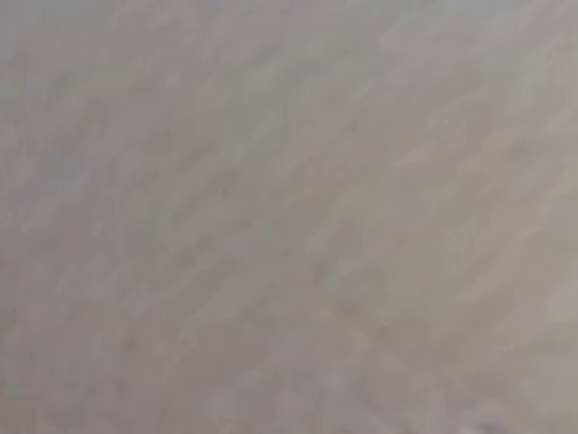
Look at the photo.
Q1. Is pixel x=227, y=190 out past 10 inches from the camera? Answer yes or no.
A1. yes

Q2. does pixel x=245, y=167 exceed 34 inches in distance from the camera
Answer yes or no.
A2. no

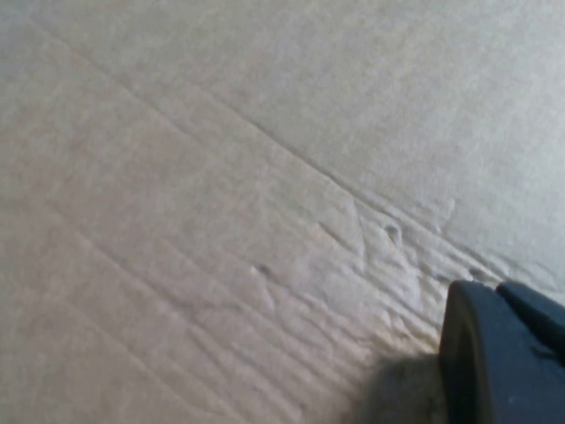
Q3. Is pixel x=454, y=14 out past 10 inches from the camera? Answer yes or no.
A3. no

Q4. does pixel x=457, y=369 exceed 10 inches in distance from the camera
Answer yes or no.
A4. no

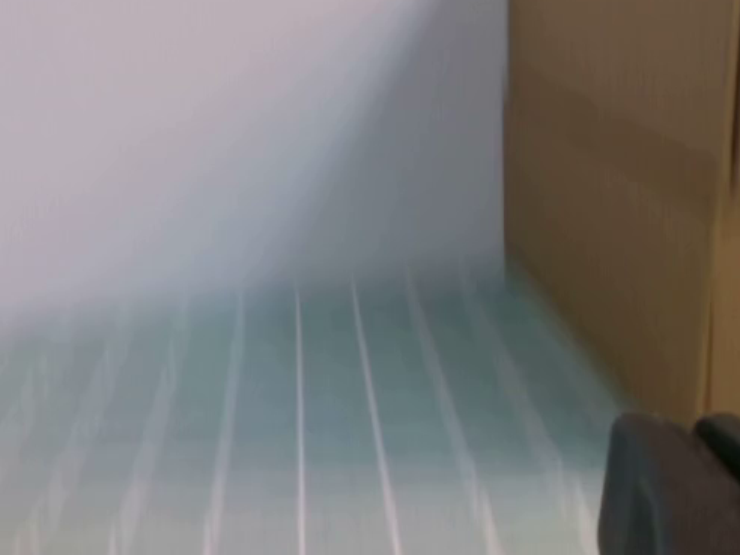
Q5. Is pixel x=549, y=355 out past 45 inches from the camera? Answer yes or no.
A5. no

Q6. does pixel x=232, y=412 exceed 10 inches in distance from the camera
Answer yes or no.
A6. yes

